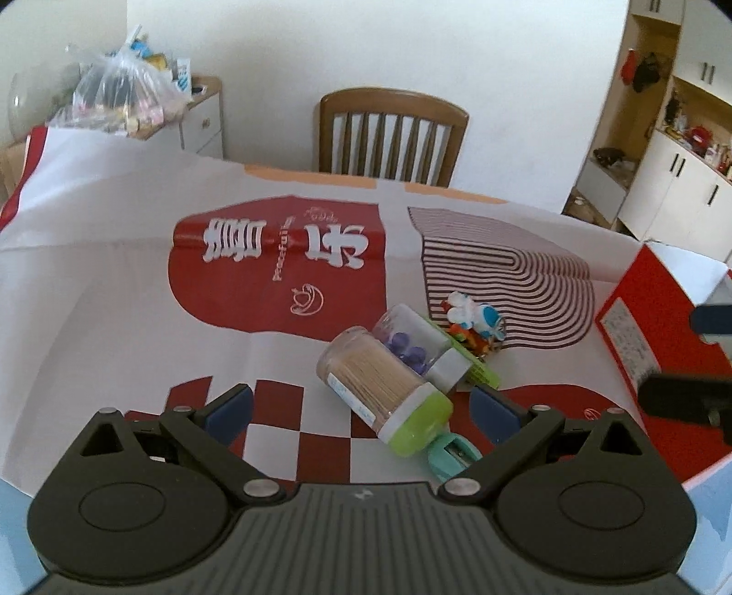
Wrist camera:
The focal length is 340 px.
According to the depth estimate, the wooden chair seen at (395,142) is 100.4 centimeters from the camera.
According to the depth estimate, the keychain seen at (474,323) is 25.3 centimeters from the camera.
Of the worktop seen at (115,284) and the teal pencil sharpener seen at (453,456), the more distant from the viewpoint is the worktop.
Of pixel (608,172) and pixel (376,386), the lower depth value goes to pixel (376,386).
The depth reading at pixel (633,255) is 42.9 centimeters.
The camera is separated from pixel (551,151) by 101.0 centimeters.
